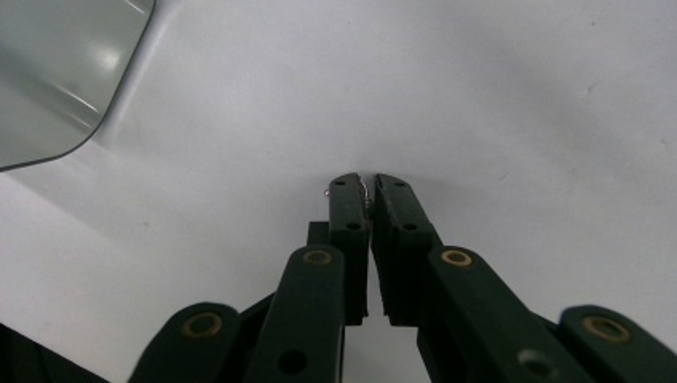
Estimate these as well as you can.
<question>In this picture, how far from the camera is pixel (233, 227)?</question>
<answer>About 11.4 centimetres</answer>
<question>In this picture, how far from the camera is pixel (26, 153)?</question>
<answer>About 11.1 centimetres</answer>
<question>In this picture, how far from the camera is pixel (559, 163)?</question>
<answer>About 10.2 centimetres</answer>
